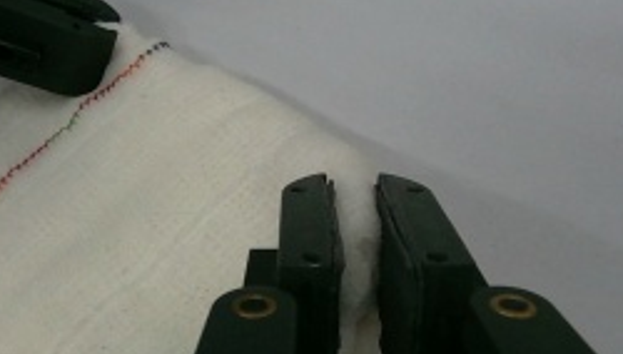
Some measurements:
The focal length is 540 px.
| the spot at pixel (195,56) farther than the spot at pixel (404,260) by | 3.9 inches. |
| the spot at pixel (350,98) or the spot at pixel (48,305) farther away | The spot at pixel (350,98). |
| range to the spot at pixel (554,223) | 4.7 inches. |
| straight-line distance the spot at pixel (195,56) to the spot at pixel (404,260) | 4.9 inches. |
